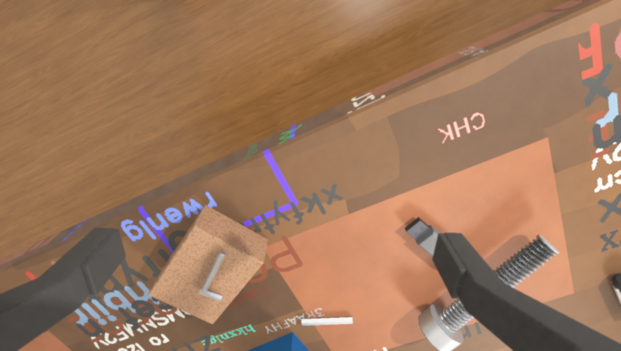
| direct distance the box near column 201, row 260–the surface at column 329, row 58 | 0.88 m |
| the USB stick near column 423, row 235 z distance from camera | 0.22 m |
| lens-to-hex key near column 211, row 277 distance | 0.21 m |
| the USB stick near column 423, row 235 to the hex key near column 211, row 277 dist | 0.14 m |
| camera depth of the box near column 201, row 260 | 0.21 m |
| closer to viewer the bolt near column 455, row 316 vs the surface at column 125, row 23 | The bolt near column 455, row 316 |
